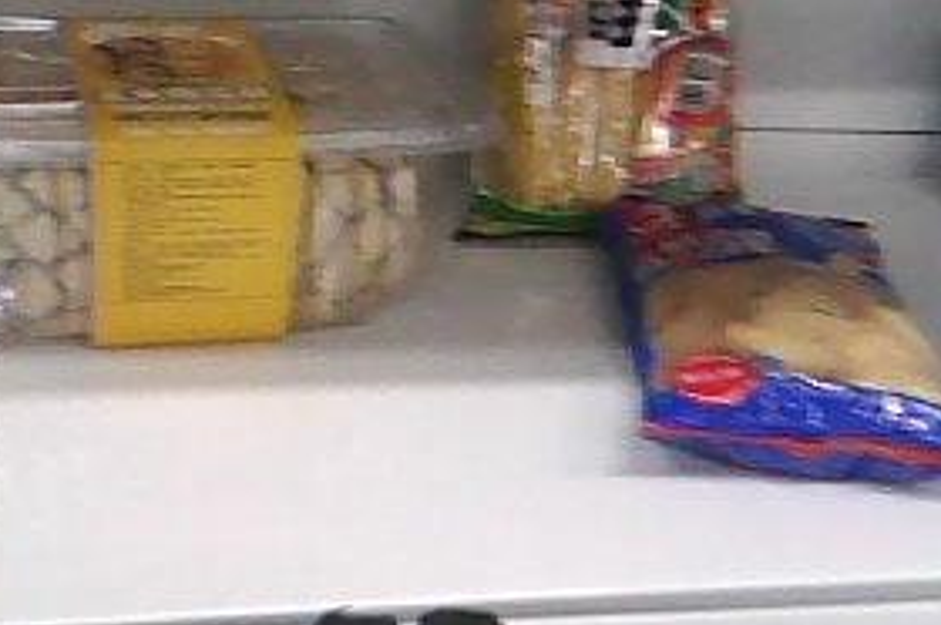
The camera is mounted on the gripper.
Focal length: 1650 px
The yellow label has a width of 6.9 centimeters.
